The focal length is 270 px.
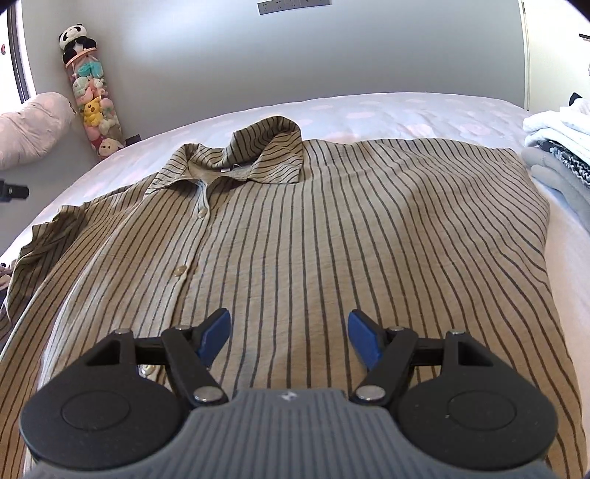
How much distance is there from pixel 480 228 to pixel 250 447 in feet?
0.879

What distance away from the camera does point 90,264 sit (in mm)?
271

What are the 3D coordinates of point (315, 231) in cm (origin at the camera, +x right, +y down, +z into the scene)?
(2.4, -1.5, 25.7)

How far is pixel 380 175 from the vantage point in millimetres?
321

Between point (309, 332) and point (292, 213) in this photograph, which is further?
point (292, 213)

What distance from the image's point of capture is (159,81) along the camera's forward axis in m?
1.451

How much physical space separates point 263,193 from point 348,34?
61.18 inches

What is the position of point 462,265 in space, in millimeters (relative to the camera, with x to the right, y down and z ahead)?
(141, 14, 192)

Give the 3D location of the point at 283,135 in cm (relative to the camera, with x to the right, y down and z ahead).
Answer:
(-1.0, -18.4, 42.5)

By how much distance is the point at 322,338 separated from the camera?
16.9cm

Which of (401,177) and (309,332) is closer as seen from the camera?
(309,332)

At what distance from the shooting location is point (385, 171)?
0.326 m

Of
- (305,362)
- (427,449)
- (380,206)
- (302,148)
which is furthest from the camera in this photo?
(302,148)

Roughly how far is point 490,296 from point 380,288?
0.293ft

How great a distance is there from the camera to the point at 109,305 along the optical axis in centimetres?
22.3

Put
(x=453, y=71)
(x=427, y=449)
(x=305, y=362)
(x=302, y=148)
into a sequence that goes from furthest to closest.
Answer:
(x=453, y=71)
(x=302, y=148)
(x=305, y=362)
(x=427, y=449)

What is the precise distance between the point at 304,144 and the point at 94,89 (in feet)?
6.027

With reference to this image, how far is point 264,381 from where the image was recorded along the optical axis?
15.2 centimetres

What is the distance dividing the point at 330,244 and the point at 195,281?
0.404 feet

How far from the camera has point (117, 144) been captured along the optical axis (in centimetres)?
159.5

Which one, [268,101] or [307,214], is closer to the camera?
[307,214]

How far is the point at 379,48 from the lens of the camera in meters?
1.277

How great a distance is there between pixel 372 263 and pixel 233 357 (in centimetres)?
12.6
